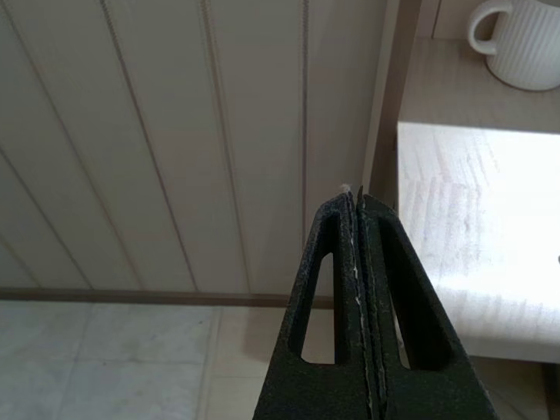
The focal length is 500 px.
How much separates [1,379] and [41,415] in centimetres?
13.7

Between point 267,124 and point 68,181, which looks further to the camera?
point 68,181

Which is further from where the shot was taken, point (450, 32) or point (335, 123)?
point (335, 123)

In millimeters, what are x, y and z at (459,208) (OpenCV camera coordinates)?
(153, -1, 420)

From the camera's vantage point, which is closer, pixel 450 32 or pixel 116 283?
pixel 450 32

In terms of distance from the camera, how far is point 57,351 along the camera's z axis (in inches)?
45.06

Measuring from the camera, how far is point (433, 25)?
22.49 inches

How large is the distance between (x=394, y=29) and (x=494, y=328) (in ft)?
0.831

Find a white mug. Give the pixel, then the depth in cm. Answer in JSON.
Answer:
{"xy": [540, 25], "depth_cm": 47.3}

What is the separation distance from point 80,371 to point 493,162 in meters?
1.004

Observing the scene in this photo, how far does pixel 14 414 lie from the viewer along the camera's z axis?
1.071m

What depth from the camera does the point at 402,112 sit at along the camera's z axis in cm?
49.6

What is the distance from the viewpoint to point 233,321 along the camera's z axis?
1155 millimetres

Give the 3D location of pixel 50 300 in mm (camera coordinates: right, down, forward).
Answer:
(-538, 213, 1195)

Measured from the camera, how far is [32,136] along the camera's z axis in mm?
756

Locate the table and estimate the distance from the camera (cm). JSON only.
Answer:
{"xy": [494, 199], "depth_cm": 42.4}

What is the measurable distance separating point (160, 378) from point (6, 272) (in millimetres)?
394

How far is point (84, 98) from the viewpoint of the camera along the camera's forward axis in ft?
2.289

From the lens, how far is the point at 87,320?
1.185 meters
